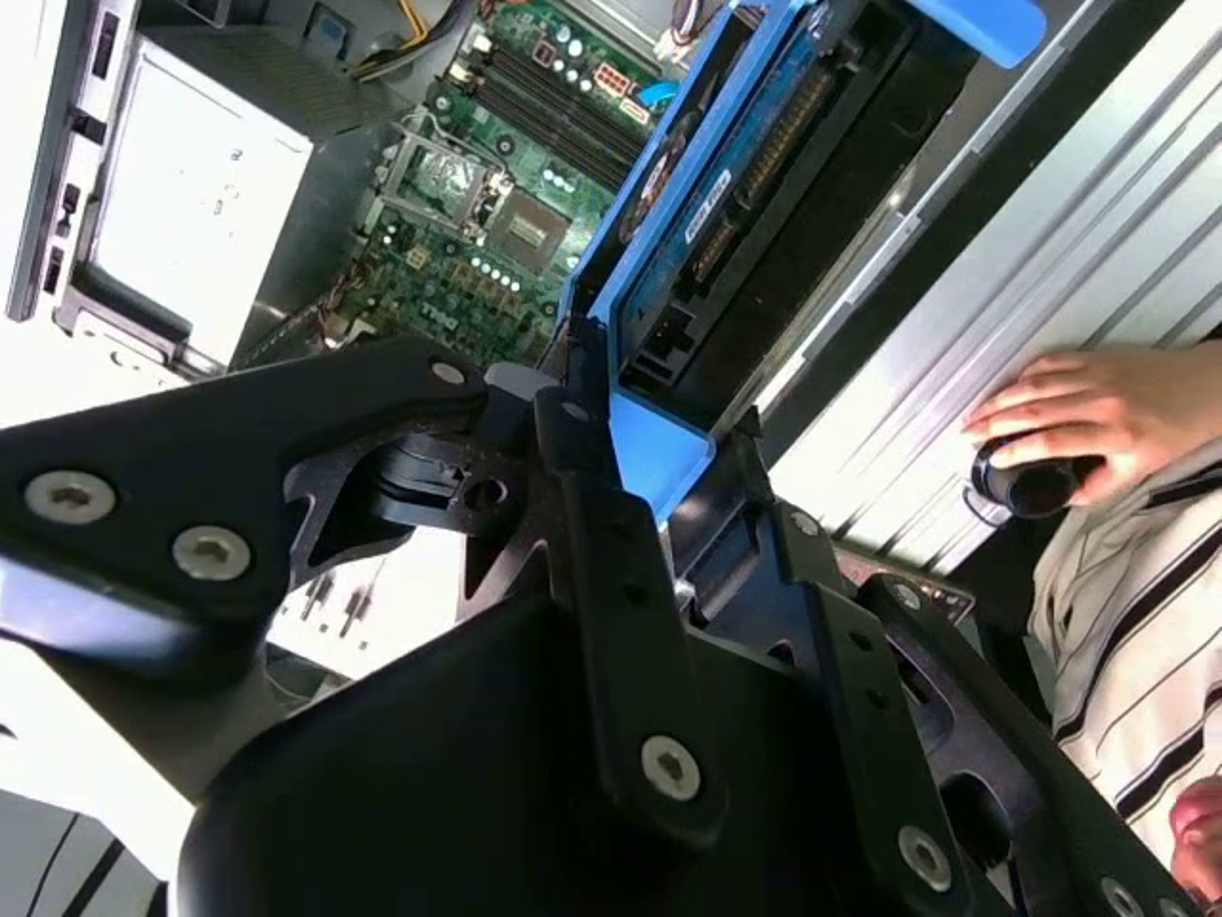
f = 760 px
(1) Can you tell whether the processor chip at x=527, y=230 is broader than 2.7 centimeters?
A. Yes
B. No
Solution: A
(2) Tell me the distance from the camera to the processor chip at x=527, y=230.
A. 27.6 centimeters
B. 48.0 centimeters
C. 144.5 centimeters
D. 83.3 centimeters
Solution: B
